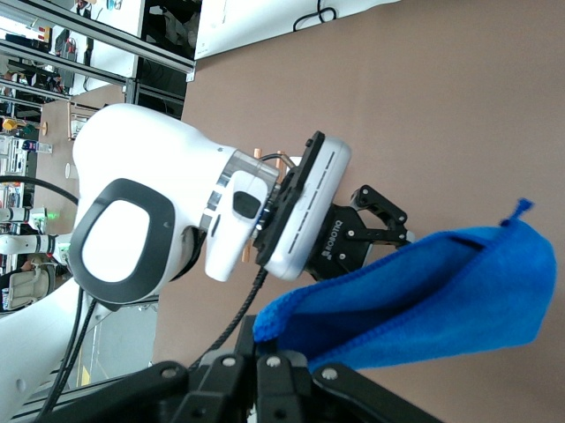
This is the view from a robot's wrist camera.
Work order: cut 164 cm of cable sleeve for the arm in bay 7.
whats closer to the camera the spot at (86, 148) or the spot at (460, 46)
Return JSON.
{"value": "spot at (86, 148)"}
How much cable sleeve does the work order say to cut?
The work order says to cut 164 cm of cable sleeve.
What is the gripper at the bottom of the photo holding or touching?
A blue cloth
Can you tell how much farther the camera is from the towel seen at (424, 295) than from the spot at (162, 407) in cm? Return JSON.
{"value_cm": 8.0}
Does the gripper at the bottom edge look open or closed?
It looks closed
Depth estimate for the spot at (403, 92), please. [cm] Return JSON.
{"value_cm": 63.9}
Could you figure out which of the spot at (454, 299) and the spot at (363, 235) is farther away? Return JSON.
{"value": "spot at (363, 235)"}
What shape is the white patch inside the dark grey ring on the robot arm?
Roughly oval
